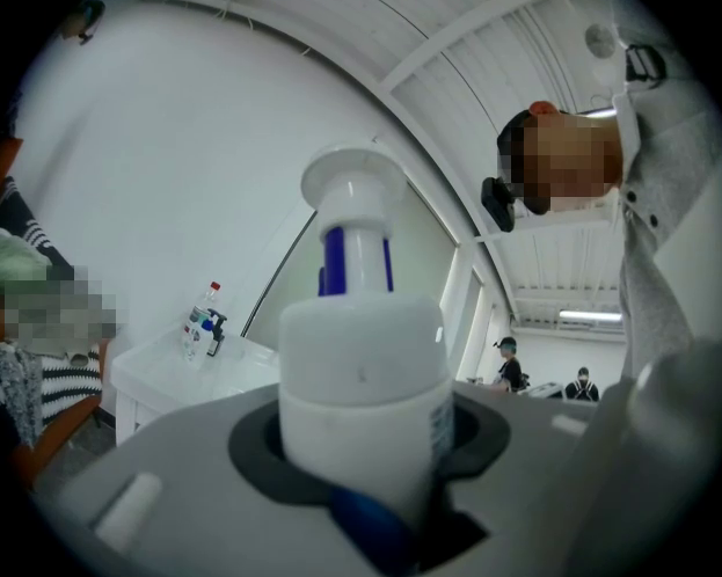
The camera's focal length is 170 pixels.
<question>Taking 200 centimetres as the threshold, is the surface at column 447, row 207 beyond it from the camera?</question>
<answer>No</answer>
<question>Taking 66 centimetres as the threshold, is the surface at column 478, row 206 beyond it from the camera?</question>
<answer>Yes</answer>
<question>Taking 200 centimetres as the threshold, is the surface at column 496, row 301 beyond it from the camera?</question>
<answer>Yes</answer>
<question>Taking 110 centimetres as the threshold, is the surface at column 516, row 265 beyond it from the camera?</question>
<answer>Yes</answer>
